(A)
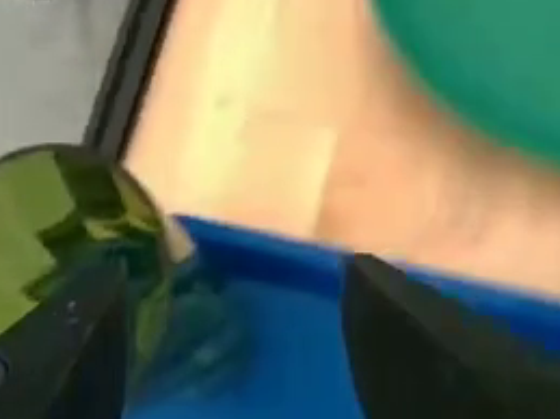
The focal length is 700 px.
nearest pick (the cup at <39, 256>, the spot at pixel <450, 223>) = The cup at <39, 256>
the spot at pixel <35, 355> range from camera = 7.0 centimetres
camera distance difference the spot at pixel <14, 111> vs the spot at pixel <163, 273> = 119.2 centimetres
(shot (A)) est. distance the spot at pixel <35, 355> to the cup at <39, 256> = 14.8 centimetres
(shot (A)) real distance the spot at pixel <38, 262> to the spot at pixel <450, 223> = 20.0 centimetres
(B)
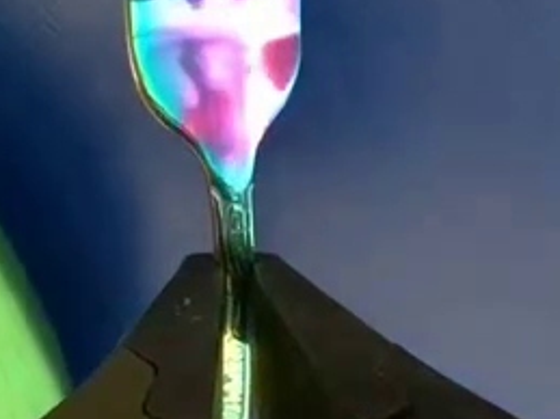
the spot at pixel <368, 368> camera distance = 7.2 centimetres
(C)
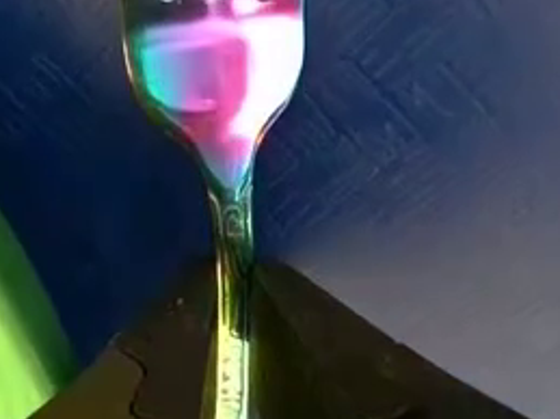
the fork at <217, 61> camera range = 9.6 centimetres
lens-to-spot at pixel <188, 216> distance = 11.2 centimetres
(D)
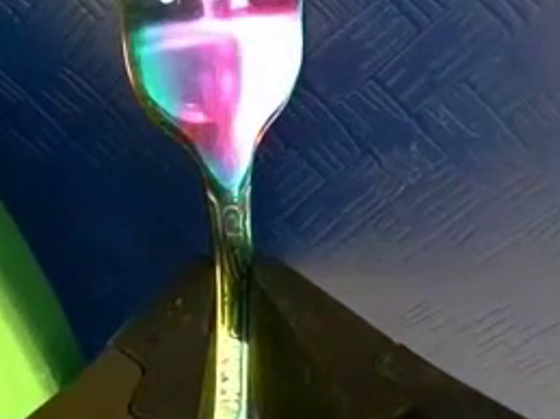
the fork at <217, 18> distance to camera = 9.5 centimetres
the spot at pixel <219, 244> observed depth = 10.7 centimetres
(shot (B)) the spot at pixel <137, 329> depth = 7.8 centimetres
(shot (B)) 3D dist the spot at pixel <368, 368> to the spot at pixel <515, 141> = 7.4 centimetres
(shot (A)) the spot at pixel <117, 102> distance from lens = 38.0 centimetres
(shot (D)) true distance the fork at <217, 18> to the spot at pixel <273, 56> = 0.9 centimetres
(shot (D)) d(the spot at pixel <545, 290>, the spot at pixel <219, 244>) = 5.0 centimetres
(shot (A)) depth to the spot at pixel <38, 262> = 20.9 centimetres
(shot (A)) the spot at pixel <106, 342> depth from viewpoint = 8.5 centimetres
